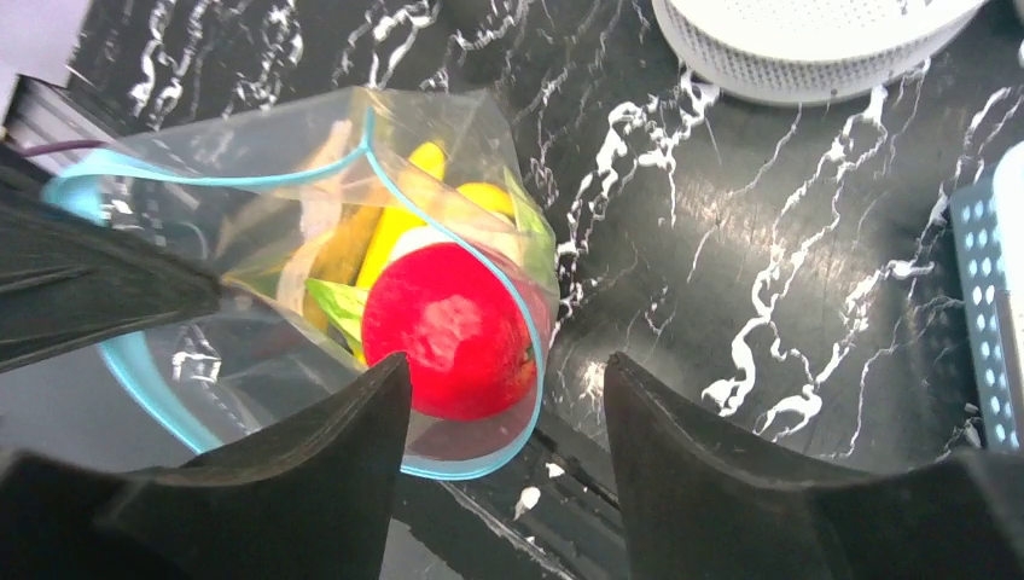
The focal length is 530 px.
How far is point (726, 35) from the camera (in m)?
0.281
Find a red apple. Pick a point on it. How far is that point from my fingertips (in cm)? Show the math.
Where the fingertips would meet: at (506, 362), depth ~ 14.9 cm
Red apple: at (442, 317), depth ~ 20.5 cm
Ahead = object depth - fingertip depth = 20.5 - 14.9 = 5.6 cm
Right of the fingertips ~ -2.6 cm
Down from the fingertips ~ -1.1 cm
Distance = sqrt(ahead**2 + right**2 + down**2) = sqrt(5.6**2 + (-2.6)**2 + (-1.1)**2) = 6.3 cm
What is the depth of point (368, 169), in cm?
17.6
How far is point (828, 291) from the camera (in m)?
0.322
